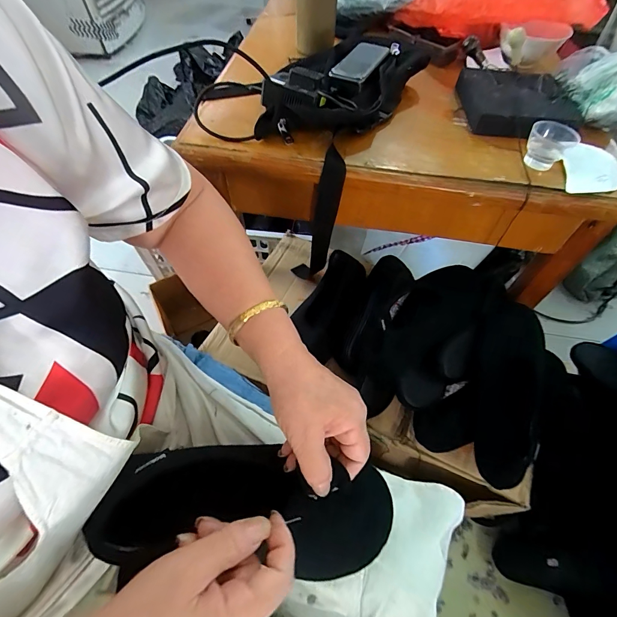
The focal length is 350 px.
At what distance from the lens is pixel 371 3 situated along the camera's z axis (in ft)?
1.940

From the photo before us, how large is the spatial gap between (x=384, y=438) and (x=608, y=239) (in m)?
0.919

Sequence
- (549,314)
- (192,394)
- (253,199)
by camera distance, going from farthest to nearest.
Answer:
(549,314)
(253,199)
(192,394)

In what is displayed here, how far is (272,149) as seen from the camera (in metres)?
0.440

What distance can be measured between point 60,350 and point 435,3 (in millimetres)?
746

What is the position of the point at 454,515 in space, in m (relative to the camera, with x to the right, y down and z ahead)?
(0.150, 0.208, 0.358)

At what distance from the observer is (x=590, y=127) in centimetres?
48.4

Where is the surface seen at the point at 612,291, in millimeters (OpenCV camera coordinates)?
(873, -53, 937)

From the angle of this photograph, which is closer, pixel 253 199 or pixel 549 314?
pixel 253 199

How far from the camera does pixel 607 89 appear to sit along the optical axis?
17.57 inches

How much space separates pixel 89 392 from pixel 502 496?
1.806 ft

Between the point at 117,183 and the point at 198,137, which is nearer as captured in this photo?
the point at 117,183

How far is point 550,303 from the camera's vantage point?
99.4cm

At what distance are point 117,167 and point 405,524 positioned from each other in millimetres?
382

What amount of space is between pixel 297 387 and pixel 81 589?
0.806 feet

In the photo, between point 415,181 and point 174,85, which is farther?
point 174,85

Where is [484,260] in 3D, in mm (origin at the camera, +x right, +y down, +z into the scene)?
(498, -140, 938)

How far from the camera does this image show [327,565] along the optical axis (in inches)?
11.77

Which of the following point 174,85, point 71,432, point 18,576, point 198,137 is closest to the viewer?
point 71,432

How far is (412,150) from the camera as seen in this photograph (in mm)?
447

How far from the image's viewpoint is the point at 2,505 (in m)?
0.207

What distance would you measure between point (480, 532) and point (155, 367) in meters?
0.715

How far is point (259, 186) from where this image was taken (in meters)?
0.473
